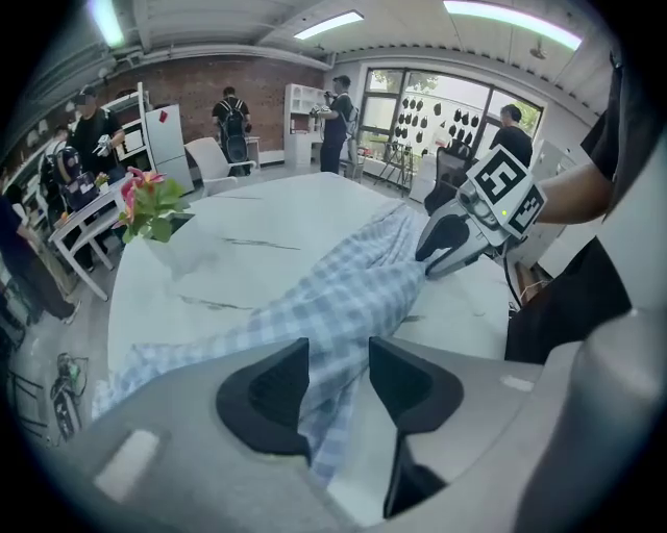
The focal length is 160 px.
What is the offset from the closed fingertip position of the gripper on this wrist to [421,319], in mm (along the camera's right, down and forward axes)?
(100, 21, 69)

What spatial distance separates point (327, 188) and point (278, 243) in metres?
0.289

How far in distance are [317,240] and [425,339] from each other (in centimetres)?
22.0

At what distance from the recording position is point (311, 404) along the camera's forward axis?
115 mm

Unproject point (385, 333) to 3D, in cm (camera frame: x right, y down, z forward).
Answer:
(5.1, 7.7, 15.3)

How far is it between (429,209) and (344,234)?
152.1cm

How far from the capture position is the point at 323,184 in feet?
1.596

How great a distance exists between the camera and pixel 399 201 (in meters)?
0.452

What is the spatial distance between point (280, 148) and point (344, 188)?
3992 mm

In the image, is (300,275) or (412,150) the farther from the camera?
(412,150)

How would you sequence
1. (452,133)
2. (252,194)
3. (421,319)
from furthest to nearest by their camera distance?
1. (452,133)
2. (252,194)
3. (421,319)

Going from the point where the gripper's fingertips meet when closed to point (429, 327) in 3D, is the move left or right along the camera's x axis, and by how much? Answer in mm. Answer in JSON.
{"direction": "right", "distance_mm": 109}

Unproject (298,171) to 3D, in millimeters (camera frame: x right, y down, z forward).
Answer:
(-834, -1963, 3135)

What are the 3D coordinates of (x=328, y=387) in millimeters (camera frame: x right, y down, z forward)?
(-7, 107, 110)

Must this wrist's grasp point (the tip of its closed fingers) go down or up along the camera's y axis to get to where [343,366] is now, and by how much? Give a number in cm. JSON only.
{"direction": "down", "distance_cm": 3.9}

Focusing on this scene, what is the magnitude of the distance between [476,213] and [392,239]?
0.151m

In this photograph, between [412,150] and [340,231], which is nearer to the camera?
[340,231]

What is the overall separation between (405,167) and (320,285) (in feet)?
11.431

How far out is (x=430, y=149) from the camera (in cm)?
215.3

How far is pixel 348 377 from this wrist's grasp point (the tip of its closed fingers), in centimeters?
5.0

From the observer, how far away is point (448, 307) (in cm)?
19.8

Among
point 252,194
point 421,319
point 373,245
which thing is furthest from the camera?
point 252,194

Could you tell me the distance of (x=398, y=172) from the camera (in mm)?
2868

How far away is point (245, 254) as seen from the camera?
0.228m

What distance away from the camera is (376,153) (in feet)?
10.410

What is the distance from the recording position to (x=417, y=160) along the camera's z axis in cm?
262.4

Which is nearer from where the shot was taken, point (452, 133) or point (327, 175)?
point (327, 175)
